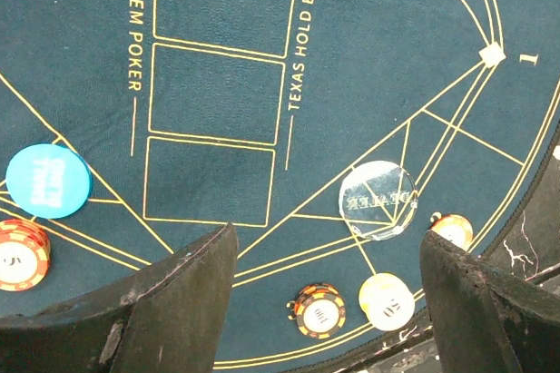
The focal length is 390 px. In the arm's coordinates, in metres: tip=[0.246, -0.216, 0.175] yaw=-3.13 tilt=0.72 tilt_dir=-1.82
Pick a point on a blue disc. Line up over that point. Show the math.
Blue disc: at (48, 181)
Spot straight below the gripper: (282, 172)
Gap right in the picture ≈ -0.155 m
Gap up in the picture ≈ -0.001 m
Picture right, in the arm's axes = (cos(yaw), sin(yaw)) = (cos(-3.13), sin(-3.13)) = (-1.000, -0.012)
Picture up, in the arm's axes = (-sin(yaw), cos(yaw)) = (0.012, -1.000)
Move = gap right × picture right + gap up × picture up = -0.155 × (-1.000, -0.012) + (-0.001) × (0.012, -1.000) = (0.155, 0.003) m
New position = tip + move = (0.246, -0.216) + (0.155, 0.003) = (0.401, -0.213) m
Length of the move = √(0.155² + 0.003²) = 0.155 m
Lined up before moving (within 0.02 m)? 0.155 ≥ 0.02, so no
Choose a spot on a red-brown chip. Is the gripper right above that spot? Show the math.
Red-brown chip: at (12, 253)
Spot straight below the gripper: (282, 172)
Gap right in the picture ≈ -0.178 m
Gap up in the picture ≈ -0.046 m
Picture right, in the arm's axes = (cos(yaw), sin(yaw)) = (cos(-3.13), sin(-3.13)) = (-1.000, -0.012)
Picture up, in the arm's axes = (-sin(yaw), cos(yaw)) = (0.012, -1.000)
Move = gap right × picture right + gap up × picture up = -0.178 × (-1.000, -0.012) + (-0.046) × (0.012, -1.000) = (0.177, 0.048) m
New position = tip + move = (0.246, -0.216) + (0.177, 0.048) = (0.423, -0.168) m
Length of the move = √(0.177² + 0.048²) = 0.183 m
Lined up (within 0.02 m)? 0.183 ≥ 0.02, so no
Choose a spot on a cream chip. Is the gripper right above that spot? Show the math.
Cream chip: at (387, 301)
Spot straight below the gripper: (282, 172)
Gap right in the picture ≈ 0.081 m
Gap up in the picture ≈ -0.105 m
Picture right, in the arm's axes = (cos(yaw), sin(yaw)) = (cos(-3.13), sin(-3.13)) = (-1.000, -0.012)
Picture up, in the arm's axes = (-sin(yaw), cos(yaw)) = (0.012, -1.000)
Move = gap right × picture right + gap up × picture up = 0.081 × (-1.000, -0.012) + (-0.105) × (0.012, -1.000) = (-0.082, 0.104) m
New position = tip + move = (0.246, -0.216) + (-0.082, 0.104) = (0.164, -0.112) m
Length of the move = √((-0.082)² + 0.104²) = 0.132 m
Lined up (within 0.02 m)? 0.132 ≥ 0.02, so no
